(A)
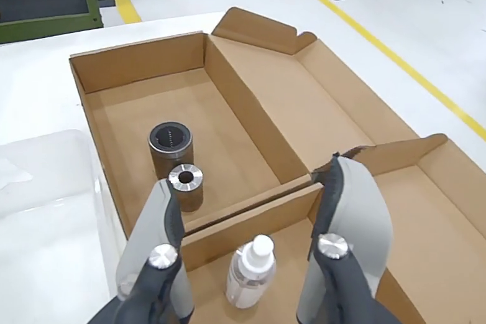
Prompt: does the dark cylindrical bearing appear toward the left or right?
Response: left

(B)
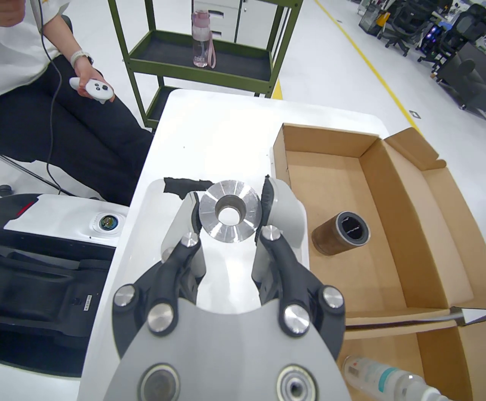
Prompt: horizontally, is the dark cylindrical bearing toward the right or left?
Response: right

